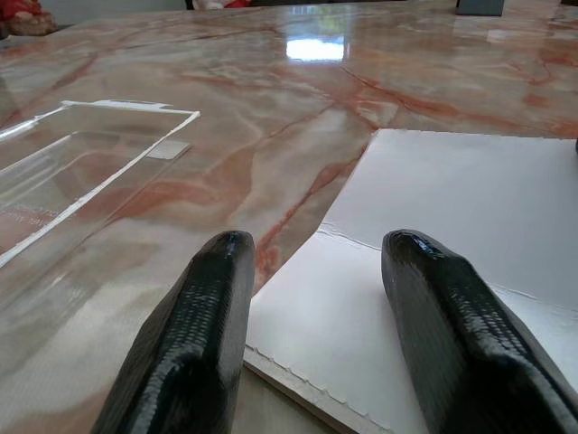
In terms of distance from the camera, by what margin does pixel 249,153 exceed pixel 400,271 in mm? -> 110 millimeters
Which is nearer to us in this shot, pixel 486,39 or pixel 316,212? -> Pixel 316,212
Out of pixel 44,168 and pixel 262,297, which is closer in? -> Pixel 262,297
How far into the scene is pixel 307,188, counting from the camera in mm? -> 172 millimeters
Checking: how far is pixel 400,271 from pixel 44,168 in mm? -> 196 millimeters
